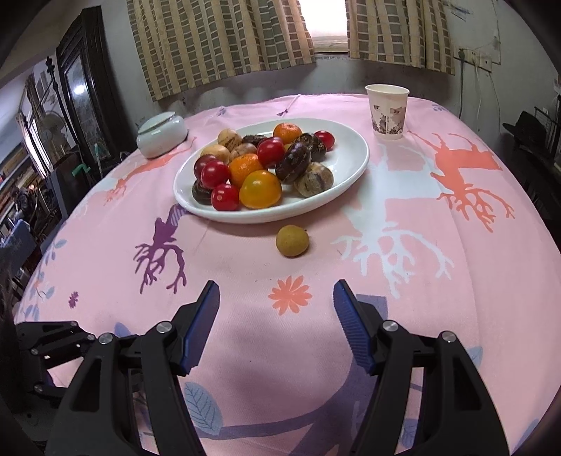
Of the yellow fruit seen at (293,239) and the white plate seen at (347,159), the shallower in depth is the yellow fruit.
Measured across, the yellow fruit seen at (293,239) comes to 2.7 cm.
Ranking the paper cup seen at (388,100) and the pale ceramic jar seen at (162,132) by depth, the farther comes out as the pale ceramic jar.
